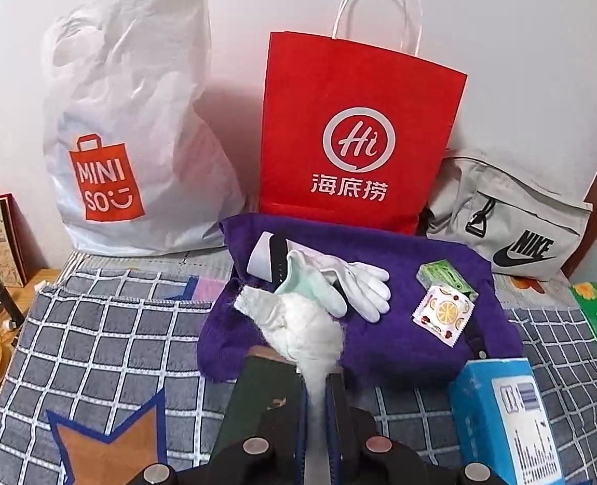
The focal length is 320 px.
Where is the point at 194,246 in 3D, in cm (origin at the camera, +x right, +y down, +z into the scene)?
(-12.8, 0.2, 38.0)

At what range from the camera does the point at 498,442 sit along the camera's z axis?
18.7 cm

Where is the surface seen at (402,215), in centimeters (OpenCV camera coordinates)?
(14.2, -4.1, 42.4)

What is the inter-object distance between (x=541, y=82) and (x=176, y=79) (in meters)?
0.563

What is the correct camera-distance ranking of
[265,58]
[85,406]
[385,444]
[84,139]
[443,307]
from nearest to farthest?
[385,444]
[85,406]
[84,139]
[443,307]
[265,58]

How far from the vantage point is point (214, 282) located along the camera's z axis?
1.201 ft

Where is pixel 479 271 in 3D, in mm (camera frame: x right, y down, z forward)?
(252, 32, 395)

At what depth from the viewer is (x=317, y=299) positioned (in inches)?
12.26

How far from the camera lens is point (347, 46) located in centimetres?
29.5

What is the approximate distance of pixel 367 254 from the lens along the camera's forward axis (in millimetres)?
428

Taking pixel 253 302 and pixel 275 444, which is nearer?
pixel 275 444

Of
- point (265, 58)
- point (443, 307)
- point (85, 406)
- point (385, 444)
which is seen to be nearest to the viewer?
point (385, 444)

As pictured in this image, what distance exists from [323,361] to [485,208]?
1.374 ft

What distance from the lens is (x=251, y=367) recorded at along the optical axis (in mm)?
224

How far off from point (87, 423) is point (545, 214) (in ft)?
2.168

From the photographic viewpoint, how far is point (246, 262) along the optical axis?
14.03 inches

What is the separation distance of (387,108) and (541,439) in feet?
1.240

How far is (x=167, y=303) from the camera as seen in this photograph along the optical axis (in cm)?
33.0

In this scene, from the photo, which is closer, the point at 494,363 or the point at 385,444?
the point at 385,444

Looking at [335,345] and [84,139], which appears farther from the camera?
[84,139]

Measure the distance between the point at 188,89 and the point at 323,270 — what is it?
0.227m

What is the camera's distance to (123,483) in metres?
0.175

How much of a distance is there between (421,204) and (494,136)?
232 mm
